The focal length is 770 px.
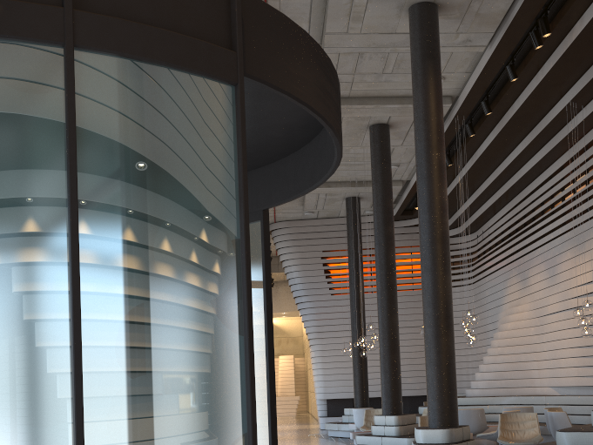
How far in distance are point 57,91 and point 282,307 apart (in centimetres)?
3243

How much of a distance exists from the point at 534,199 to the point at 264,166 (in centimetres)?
1240

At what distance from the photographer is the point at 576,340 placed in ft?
44.9

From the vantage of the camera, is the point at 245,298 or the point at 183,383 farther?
the point at 245,298

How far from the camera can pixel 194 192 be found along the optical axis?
273 cm

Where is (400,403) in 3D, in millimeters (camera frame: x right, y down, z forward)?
(1844, 3205, 13341)

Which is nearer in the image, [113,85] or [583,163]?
[113,85]

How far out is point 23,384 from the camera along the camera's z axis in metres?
2.33

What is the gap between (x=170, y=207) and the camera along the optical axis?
8.72 feet

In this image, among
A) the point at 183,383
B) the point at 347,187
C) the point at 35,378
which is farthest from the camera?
the point at 347,187

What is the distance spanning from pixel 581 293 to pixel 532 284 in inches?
102

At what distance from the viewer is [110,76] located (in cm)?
265

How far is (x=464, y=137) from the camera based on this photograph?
15.5 meters

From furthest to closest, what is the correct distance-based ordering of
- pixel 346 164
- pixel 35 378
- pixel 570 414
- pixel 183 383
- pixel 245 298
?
1. pixel 346 164
2. pixel 570 414
3. pixel 245 298
4. pixel 183 383
5. pixel 35 378

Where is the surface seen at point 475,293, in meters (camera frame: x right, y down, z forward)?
(4.88, 1.89, 20.68)

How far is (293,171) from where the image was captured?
16.0ft

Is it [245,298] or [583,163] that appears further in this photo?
[583,163]

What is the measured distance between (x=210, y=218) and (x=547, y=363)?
13635 mm

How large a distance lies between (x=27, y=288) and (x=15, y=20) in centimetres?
83

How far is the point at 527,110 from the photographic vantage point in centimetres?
1320

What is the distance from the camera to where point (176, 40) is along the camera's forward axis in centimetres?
279

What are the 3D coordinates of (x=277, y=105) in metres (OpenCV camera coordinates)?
(-0.09, -0.59, 4.10)

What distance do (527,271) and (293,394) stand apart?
22.1 metres
